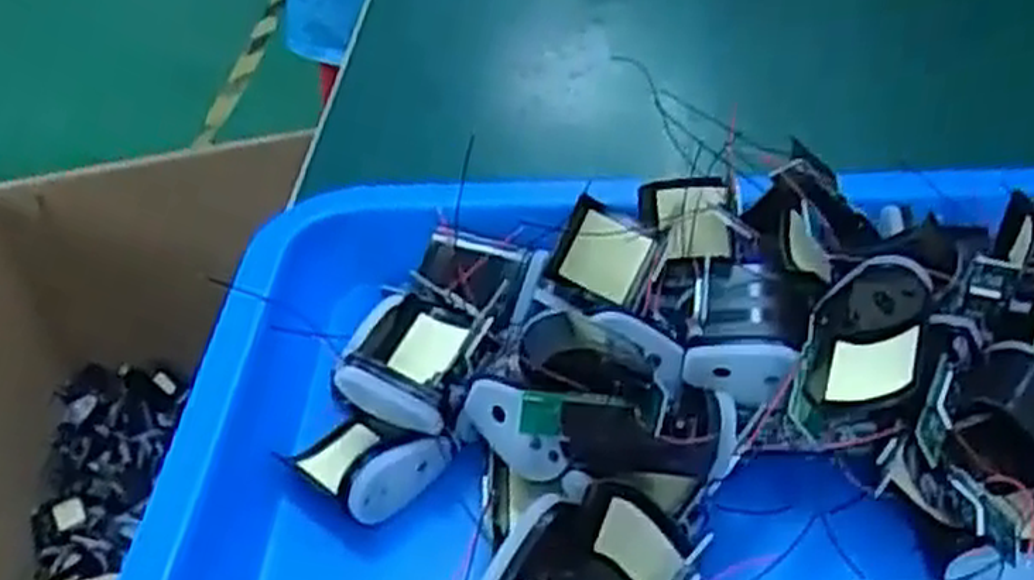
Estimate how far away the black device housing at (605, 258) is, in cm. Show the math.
Opposite edges: (561, 235), (653, 277)
True size: about 3.5 cm
Size in pixels = sqrt((653 - 561)^2 + (277 - 235)^2) = 101 px
Focal length: about 1090 px
Depth = focal length * true size / size in pixels = 1090 * 3.5 / 101 = 37.8 cm
